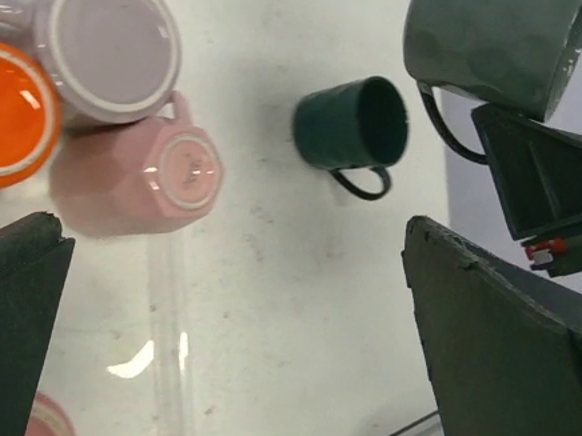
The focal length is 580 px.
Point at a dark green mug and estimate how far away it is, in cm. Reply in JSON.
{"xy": [351, 118], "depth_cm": 53.2}
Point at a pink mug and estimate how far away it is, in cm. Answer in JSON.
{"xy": [139, 171], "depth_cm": 34.6}
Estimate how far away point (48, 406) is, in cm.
28.5
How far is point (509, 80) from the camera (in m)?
0.308
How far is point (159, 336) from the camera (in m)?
0.469
